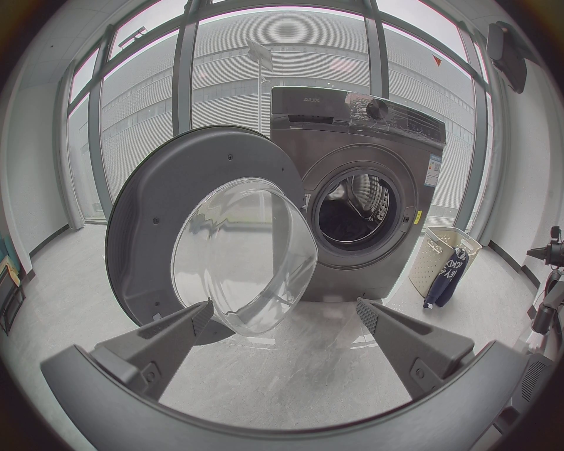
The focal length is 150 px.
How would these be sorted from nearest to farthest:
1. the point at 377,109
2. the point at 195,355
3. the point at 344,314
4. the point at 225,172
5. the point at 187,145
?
the point at 187,145
the point at 225,172
the point at 377,109
the point at 195,355
the point at 344,314

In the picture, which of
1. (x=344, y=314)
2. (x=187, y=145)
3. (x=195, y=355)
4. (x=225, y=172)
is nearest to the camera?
(x=187, y=145)

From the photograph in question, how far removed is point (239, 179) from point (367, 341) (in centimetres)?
74.7

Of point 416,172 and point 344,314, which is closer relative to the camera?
point 416,172

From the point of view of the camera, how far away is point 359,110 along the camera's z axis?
12.63 inches

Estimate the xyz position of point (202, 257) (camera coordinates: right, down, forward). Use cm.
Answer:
(-11.8, 4.8, 21.1)

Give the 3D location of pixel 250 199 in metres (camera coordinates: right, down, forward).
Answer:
(-0.052, -0.043, 0.252)

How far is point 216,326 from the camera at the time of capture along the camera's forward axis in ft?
0.86

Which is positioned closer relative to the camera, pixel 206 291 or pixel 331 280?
pixel 206 291

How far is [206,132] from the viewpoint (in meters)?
0.17

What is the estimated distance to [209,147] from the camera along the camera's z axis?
0.17m

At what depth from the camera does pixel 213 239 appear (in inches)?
8.62

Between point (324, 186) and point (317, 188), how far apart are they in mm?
23

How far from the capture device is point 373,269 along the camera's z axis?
0.56 metres

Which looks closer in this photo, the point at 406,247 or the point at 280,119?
the point at 280,119

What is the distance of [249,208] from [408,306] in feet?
3.04

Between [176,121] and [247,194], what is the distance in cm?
119.4

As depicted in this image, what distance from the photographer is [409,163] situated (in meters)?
0.37

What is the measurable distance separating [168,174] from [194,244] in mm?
99

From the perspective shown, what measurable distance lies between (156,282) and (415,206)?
711 millimetres

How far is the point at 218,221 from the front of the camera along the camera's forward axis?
0.712 ft

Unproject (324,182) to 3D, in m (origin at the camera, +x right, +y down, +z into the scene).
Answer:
(0.126, -0.127, 0.439)

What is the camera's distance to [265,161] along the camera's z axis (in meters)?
0.26
